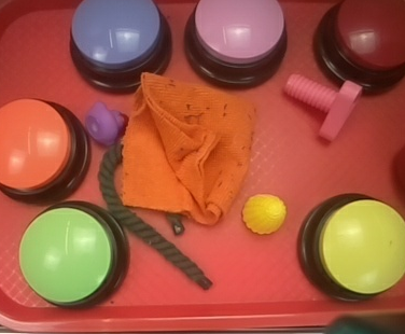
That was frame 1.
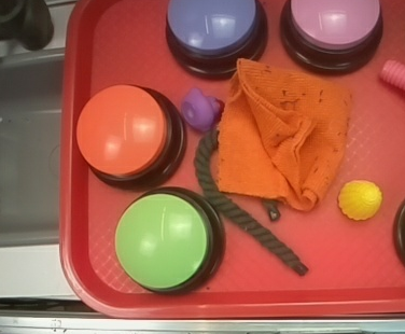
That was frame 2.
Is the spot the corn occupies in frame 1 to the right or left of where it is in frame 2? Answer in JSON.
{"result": "left"}
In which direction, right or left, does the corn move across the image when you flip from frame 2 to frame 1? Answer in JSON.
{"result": "left"}
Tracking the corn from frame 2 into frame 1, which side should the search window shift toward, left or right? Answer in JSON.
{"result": "left"}
